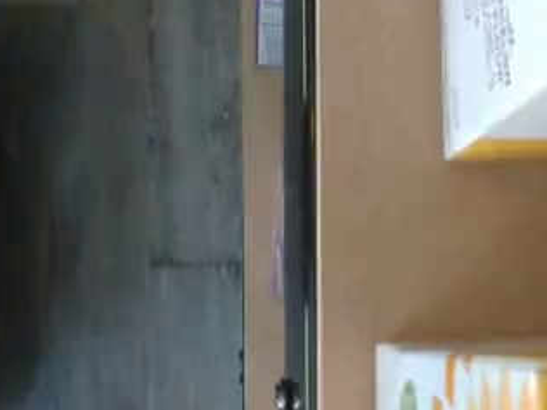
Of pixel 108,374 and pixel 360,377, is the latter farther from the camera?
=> No
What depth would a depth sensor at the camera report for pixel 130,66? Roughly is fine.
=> 988mm
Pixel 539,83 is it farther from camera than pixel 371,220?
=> No
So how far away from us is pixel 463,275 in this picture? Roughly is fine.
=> 240mm
